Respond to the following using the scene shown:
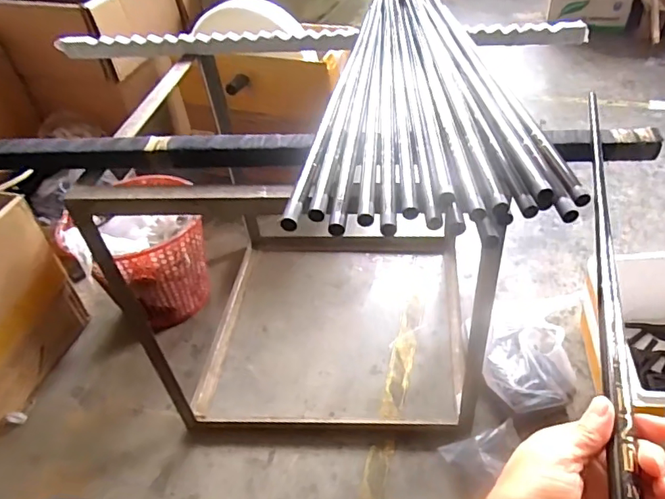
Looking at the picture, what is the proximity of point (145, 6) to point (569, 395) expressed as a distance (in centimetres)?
139.6

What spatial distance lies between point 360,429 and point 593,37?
202.8 cm

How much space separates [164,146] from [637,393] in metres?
0.764

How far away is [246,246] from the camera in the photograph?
130.5 cm

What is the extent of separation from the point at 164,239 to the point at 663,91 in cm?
177.6

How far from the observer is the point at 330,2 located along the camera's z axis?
5.514ft

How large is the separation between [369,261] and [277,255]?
232 millimetres

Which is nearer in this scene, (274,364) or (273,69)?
(274,364)

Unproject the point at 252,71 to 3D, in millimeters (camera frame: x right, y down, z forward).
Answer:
(-198, -452, 1318)

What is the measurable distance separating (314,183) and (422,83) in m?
0.258

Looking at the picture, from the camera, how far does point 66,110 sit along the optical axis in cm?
139.0

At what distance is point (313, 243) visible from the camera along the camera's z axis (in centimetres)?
129.0

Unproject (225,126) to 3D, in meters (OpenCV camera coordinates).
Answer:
(-0.228, -0.266, 1.134)

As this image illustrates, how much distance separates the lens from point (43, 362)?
1070 millimetres

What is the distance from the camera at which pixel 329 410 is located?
0.989m

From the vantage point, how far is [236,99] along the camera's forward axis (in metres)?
1.298

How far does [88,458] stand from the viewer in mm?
955

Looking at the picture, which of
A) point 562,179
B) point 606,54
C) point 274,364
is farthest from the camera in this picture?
point 606,54

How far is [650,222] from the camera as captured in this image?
4.158 ft

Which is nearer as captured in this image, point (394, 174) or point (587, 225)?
point (394, 174)

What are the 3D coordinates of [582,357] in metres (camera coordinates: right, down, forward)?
(0.522, 0.225, 0.999)

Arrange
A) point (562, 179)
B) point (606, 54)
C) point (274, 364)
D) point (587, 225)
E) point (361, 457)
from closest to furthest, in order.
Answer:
point (562, 179) < point (361, 457) < point (274, 364) < point (587, 225) < point (606, 54)
